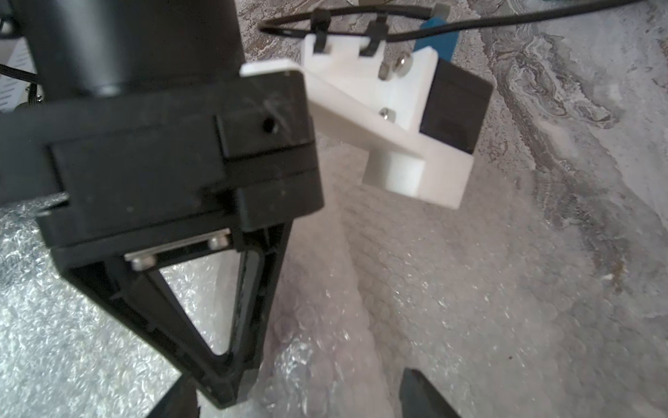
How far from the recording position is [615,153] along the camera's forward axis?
23.5 centimetres

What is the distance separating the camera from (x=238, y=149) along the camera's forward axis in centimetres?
6.7

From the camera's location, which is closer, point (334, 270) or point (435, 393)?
point (435, 393)

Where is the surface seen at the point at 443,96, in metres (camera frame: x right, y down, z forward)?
(0.037, -0.037, 0.115)

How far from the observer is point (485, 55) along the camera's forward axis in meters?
0.294

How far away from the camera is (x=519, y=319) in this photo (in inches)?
7.27

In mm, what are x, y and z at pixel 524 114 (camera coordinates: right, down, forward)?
(143, -67, 257)

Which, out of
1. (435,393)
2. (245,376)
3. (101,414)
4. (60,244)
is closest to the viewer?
(60,244)

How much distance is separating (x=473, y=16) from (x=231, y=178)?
0.342 metres

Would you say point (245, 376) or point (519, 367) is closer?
point (245, 376)

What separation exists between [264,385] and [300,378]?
0.066ft

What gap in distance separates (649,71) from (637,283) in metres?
0.175

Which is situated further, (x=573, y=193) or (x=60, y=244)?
(x=573, y=193)

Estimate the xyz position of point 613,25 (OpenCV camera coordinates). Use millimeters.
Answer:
(239, -148, 300)

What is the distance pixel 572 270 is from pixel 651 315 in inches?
1.47

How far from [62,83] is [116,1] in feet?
0.079

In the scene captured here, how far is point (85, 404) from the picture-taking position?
0.557 feet

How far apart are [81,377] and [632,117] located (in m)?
0.403

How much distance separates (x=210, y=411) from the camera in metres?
0.167

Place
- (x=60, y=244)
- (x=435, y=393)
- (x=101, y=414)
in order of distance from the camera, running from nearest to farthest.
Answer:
(x=60, y=244) < (x=435, y=393) < (x=101, y=414)

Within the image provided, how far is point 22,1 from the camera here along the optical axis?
6.9 cm

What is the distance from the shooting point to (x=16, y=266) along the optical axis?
0.209m

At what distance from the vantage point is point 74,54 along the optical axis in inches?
2.70
